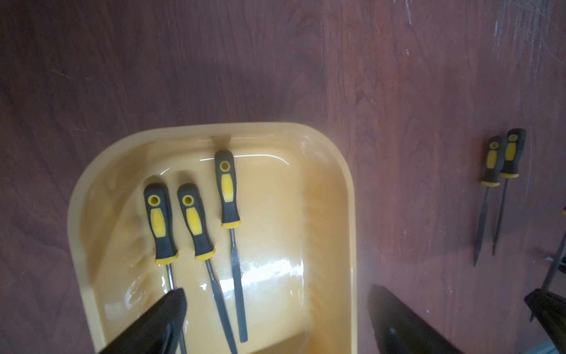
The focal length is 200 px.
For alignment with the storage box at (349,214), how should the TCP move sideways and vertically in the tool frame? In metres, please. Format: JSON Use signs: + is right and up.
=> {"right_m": 0.05, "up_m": 0.00}
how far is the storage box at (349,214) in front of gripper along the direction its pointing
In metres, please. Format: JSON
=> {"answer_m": 0.06}
